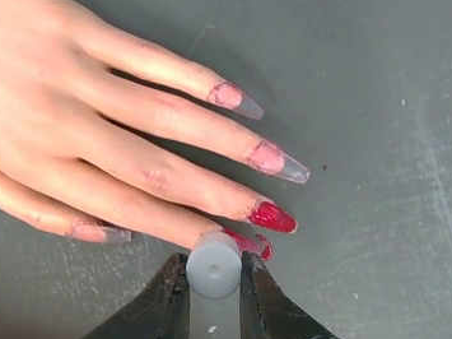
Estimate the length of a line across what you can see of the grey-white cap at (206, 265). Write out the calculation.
Actual span: about 1.3 cm
Opposite edges: (186, 265), (241, 265)
Apparent span = 241 - 186 = 55 px
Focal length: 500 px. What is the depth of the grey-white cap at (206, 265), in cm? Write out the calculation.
Depth = focal length * actual span / apparent span = 500 * 1.3 / 55 = 11.8 cm
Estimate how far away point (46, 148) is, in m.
0.18
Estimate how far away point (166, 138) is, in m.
0.19
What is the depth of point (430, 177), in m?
0.20
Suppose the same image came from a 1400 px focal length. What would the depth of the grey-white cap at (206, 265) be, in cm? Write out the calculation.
Depth = focal length * actual span / apparent span = 1400 * 1.3 / 55 = 33.1 cm
